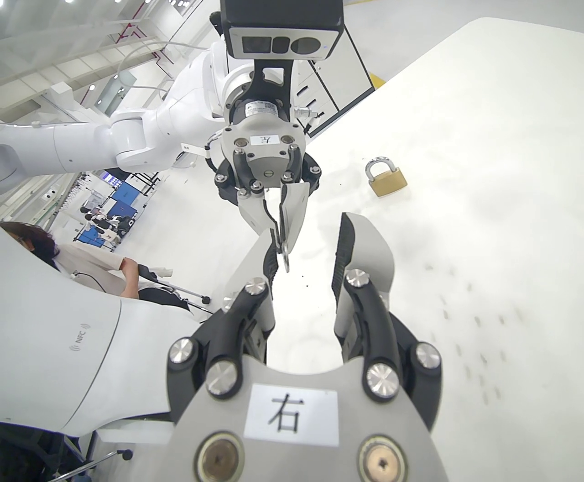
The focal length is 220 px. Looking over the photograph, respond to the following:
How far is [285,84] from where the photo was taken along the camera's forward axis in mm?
192

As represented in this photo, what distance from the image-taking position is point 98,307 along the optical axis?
0.340 m

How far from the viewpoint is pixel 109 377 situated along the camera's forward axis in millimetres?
302

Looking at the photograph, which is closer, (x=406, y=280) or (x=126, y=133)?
(x=406, y=280)

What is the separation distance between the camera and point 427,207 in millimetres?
260

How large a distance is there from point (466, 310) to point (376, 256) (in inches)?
6.49

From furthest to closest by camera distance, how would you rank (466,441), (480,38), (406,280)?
1. (480,38)
2. (406,280)
3. (466,441)

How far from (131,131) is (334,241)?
1.218 ft

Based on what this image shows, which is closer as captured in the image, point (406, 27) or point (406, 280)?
point (406, 280)

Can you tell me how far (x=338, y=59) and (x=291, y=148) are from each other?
178.6cm

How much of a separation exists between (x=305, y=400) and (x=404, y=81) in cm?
57.3

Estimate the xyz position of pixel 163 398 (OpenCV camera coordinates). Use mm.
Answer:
(-207, 278, 339)

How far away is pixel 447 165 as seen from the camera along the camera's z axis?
27.2cm

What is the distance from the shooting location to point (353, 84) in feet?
5.403

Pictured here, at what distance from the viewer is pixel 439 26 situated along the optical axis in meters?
1.613

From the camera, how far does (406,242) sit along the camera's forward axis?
10.05 inches

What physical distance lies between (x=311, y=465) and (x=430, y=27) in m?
2.645

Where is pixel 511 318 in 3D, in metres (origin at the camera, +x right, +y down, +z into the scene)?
(0.175, 0.071, 0.159)

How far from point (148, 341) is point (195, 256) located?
2.248m

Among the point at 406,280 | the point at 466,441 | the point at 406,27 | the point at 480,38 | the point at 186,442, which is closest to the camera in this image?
the point at 186,442

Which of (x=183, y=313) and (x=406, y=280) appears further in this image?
(x=183, y=313)

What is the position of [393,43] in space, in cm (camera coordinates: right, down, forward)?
(97.3, -174.4, 197.4)

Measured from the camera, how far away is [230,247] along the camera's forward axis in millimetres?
2075
